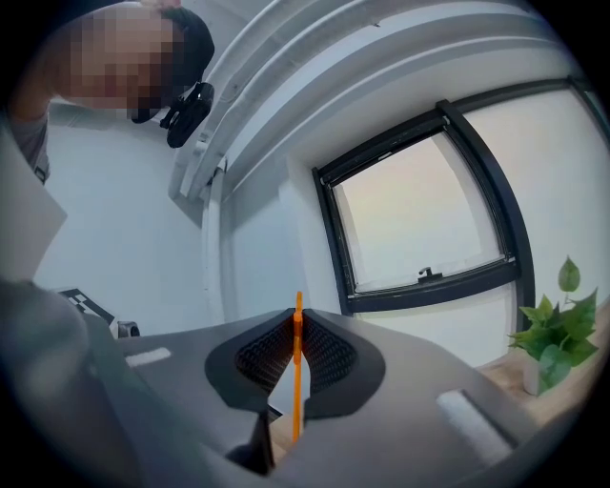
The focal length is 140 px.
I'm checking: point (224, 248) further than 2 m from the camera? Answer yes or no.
no
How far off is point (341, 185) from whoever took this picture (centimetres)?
81.5 cm
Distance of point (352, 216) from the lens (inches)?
30.5 in
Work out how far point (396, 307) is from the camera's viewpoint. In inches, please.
22.3 in
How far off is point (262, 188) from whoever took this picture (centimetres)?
85.9 cm
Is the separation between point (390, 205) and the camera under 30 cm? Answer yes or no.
no
